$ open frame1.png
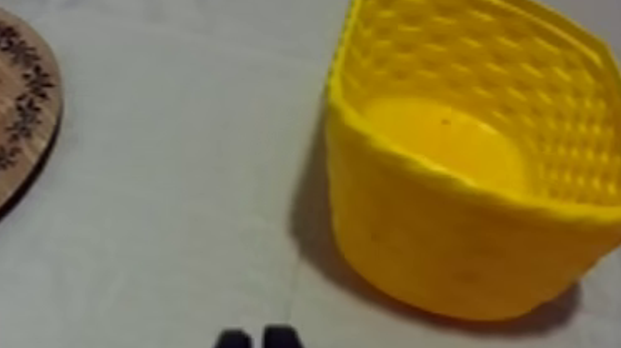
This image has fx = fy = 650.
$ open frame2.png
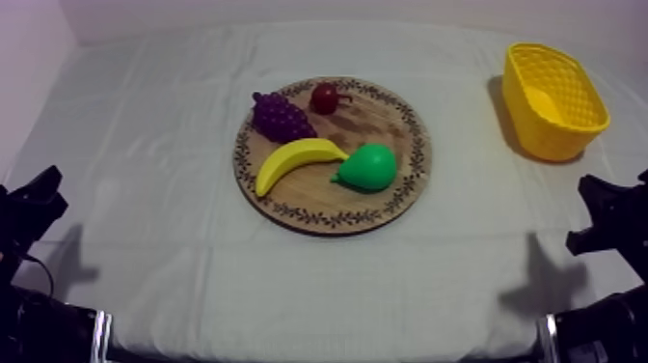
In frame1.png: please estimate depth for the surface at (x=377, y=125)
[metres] 0.435 m
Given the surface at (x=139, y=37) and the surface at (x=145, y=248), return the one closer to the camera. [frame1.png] The surface at (x=145, y=248)
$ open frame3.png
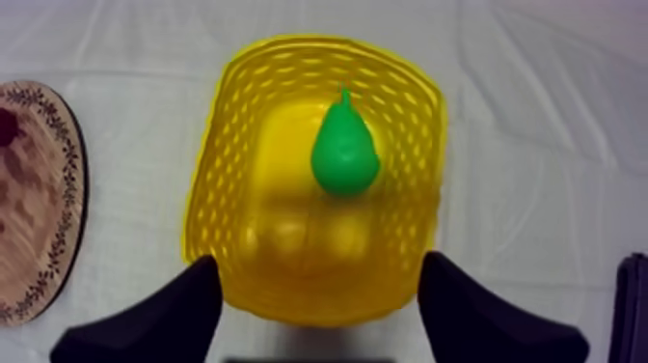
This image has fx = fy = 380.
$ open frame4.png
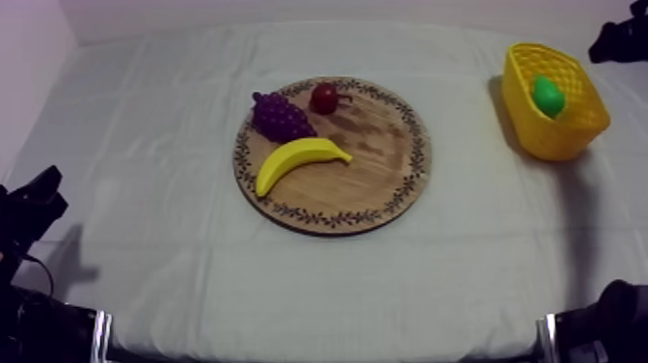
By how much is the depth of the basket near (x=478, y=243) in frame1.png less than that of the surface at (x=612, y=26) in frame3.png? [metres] 0.133 m
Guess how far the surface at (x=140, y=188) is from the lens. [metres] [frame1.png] 0.355 m
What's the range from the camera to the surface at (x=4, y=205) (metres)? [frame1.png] 0.322 m
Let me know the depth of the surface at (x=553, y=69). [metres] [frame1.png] 0.421 m
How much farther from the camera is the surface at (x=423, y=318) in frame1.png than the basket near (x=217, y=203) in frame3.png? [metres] 0.047 m
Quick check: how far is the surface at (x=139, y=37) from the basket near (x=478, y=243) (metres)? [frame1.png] 0.302 m
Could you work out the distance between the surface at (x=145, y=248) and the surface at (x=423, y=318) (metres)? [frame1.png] 0.149 m
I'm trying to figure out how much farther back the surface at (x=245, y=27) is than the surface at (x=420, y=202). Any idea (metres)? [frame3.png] 0.088 m
